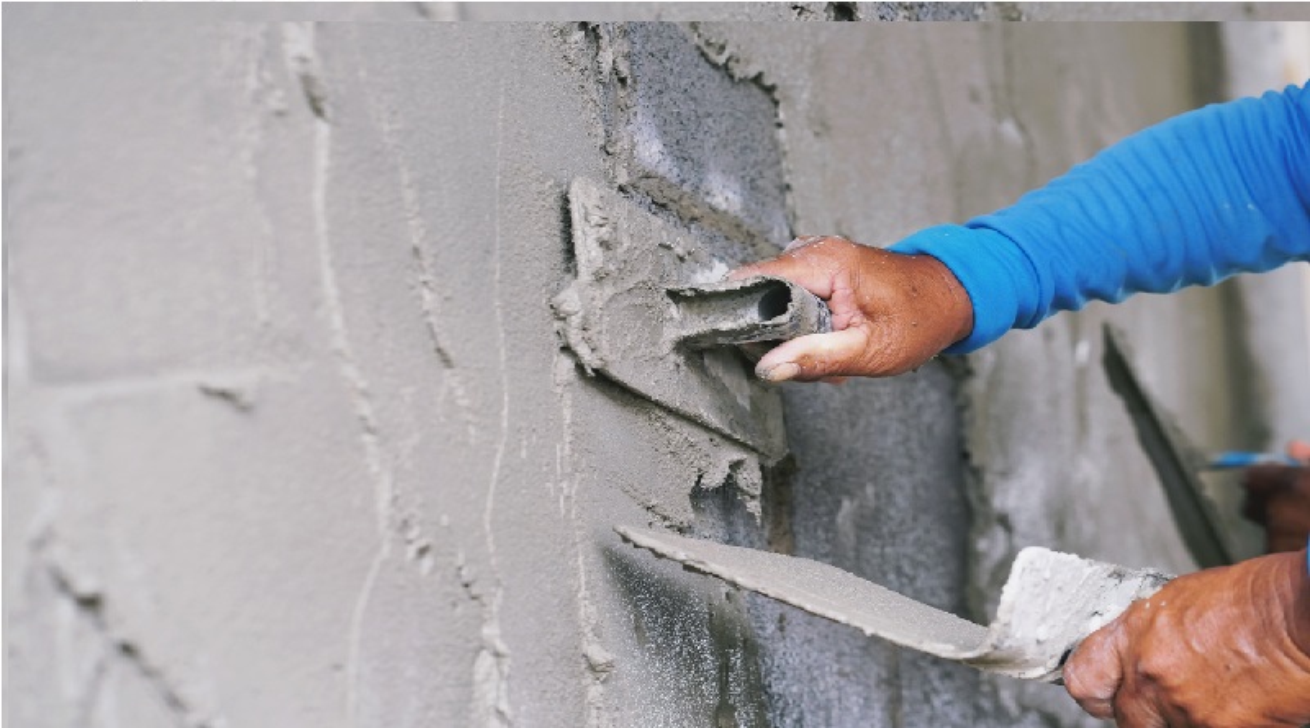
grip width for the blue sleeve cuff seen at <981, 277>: 7.5 cm
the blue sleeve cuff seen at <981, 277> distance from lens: 105.7 cm
